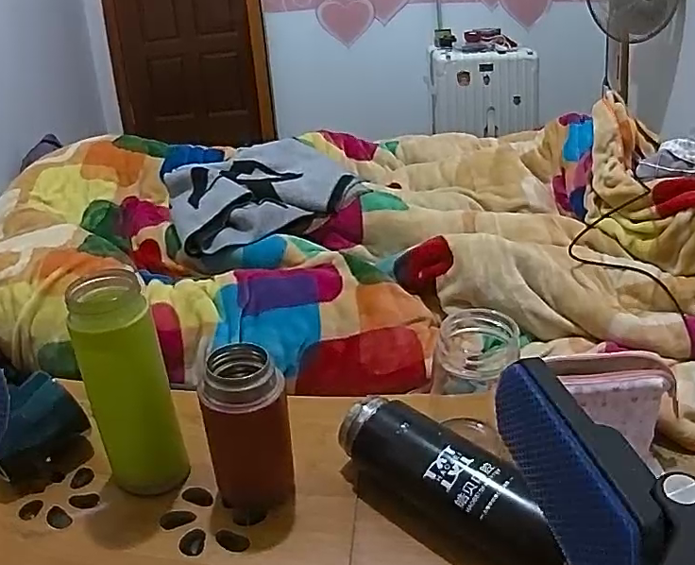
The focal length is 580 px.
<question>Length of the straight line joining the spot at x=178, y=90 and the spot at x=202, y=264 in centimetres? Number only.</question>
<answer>219</answer>
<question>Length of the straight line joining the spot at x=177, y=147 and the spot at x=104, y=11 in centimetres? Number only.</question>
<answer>190</answer>
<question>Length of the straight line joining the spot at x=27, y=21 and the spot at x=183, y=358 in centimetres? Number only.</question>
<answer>211</answer>
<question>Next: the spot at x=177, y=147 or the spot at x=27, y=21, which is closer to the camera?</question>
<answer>spot at x=177, y=147</answer>
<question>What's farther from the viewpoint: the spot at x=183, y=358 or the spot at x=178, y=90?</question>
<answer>spot at x=178, y=90</answer>
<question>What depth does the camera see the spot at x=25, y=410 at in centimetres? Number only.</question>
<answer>42</answer>
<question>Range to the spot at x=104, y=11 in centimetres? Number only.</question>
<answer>258</answer>
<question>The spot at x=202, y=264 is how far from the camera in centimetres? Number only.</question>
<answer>94</answer>
